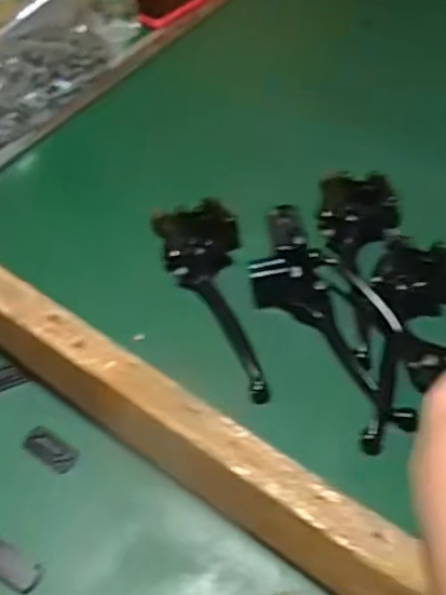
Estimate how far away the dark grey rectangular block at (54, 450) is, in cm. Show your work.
Endpoints: (28, 433), (73, 466)
True size: about 4.7 cm
Apparent size = sqrt((73 - 28)^2 + (466 - 433)^2) = 56 px
Focal length: about 710 px
Depth = focal length * true size / apparent size = 710 * 4.7 / 56 = 59.6 cm
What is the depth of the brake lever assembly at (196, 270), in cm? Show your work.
Endpoints: (190, 206), (254, 403)
True size: about 19.1 cm
Apparent size = sqrt((254 - 190)^2 + (403 - 206)^2) = 207 px
Depth = focal length * true size / apparent size = 710 * 19.1 / 207 = 65.5 cm
